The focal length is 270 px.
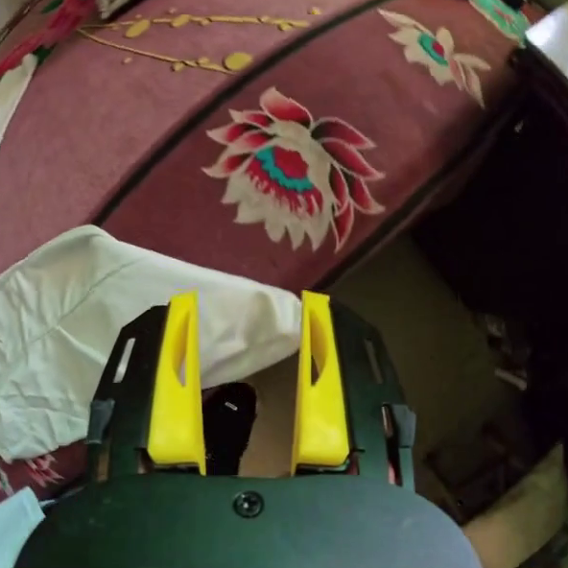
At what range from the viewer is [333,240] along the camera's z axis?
0.922ft

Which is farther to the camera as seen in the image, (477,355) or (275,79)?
(477,355)

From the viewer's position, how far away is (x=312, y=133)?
278 millimetres

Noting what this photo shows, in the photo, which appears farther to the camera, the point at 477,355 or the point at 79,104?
the point at 477,355

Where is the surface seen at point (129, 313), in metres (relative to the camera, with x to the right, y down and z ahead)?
(-0.174, 0.032, 0.267)

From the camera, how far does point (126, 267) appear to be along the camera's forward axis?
0.881 feet

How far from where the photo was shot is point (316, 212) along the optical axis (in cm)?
27.9

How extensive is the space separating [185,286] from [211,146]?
169mm

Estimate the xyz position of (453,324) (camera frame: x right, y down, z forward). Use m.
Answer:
(0.720, 0.161, 1.014)

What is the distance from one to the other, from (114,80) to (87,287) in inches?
13.97

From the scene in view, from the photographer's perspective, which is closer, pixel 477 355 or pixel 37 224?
pixel 37 224

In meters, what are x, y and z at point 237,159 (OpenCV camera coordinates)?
(-0.050, -0.142, 0.285)

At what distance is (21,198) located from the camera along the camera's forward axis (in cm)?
31.8

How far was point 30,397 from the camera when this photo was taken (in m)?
0.276

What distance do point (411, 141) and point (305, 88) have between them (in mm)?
139

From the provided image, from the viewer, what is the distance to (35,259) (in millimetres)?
289

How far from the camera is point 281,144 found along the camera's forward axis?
28.0cm

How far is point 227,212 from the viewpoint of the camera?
0.933ft

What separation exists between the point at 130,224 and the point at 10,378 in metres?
0.361

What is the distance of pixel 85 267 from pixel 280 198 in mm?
253

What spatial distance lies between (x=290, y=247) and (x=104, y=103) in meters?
0.386
